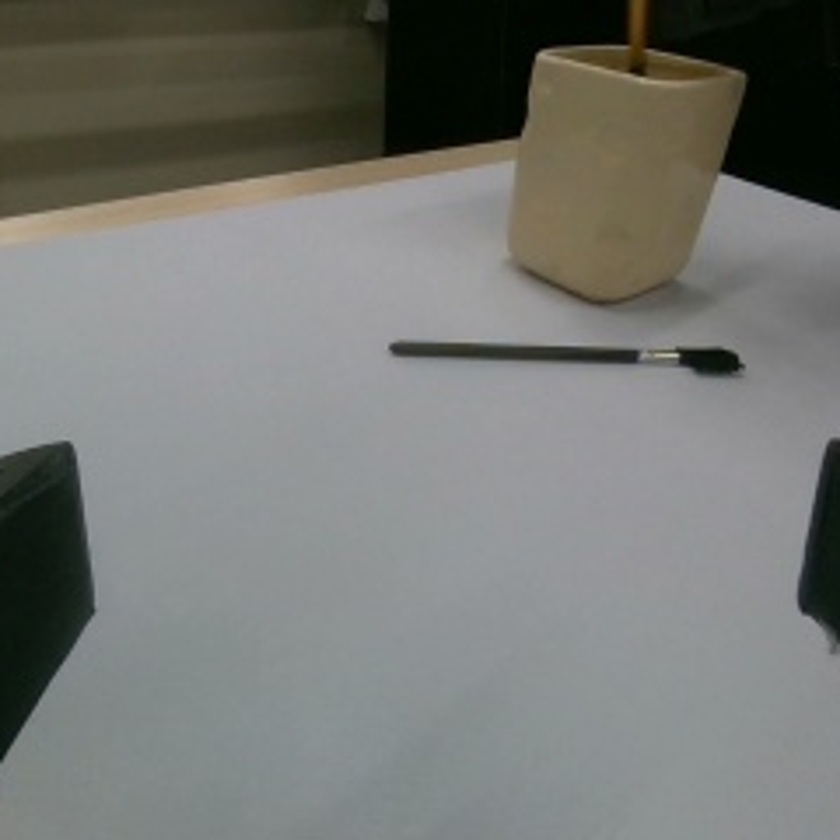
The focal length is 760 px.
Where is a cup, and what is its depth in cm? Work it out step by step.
Location: (628, 131)
Endpoints: (588, 295), (639, 73)
Span in the image = √((639 − 588)² + (295 − 73)²) = 228 px
Physical span ≈ 10.4 cm
Depth = focal length × physical span ÷ span in the image = 760 × 10.4 ÷ 228 = 34.7 cm
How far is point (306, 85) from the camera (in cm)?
166.9
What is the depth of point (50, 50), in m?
1.329
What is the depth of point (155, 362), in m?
0.317
